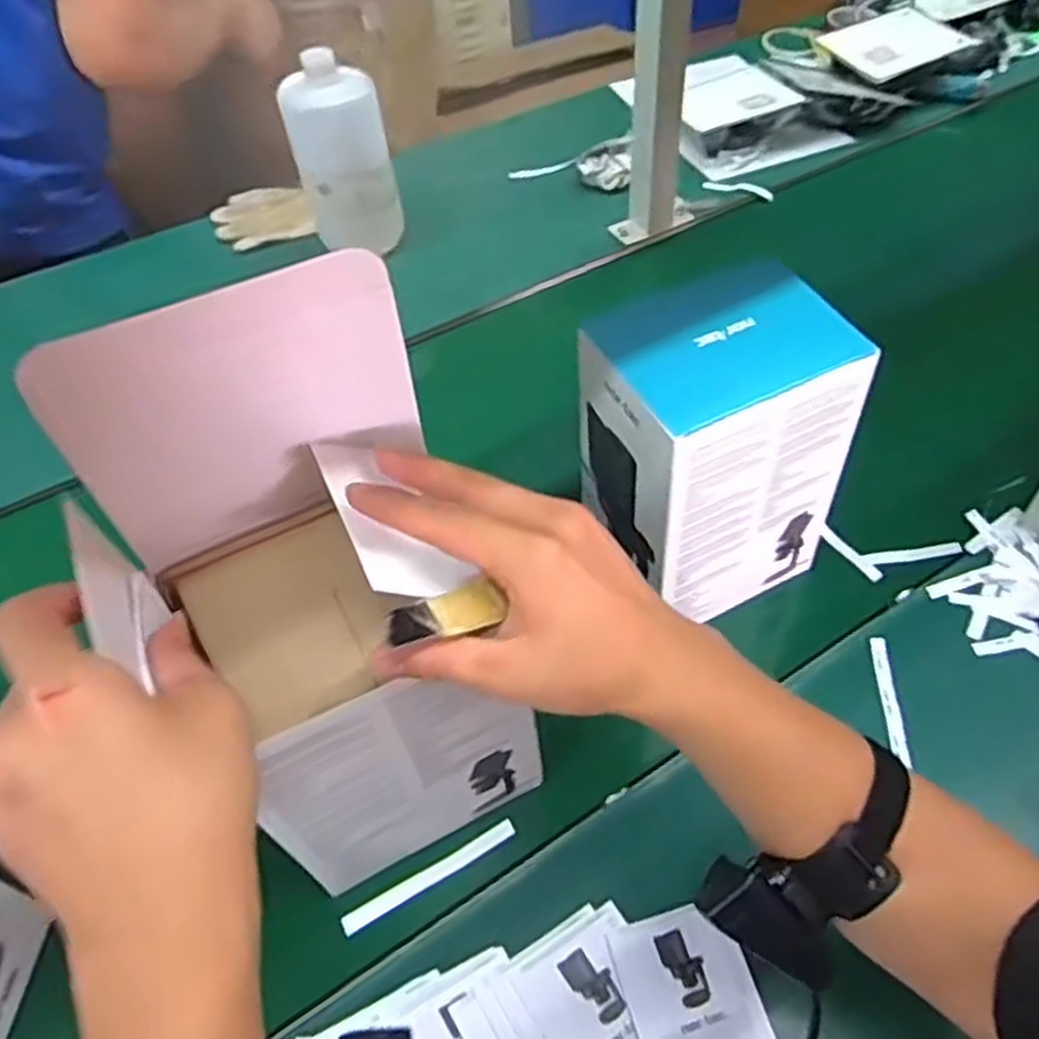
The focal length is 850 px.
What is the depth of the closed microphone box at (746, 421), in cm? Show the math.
Edge pixels: (730, 268), (728, 611)
Actual size ≈ 24.2 cm
Size in the image = √((730 - 728)² + (611 - 268)²) = 343 px
Depth = focal length × actual size / size in the image = 850 × 24.2 / 343 = 60.0 cm
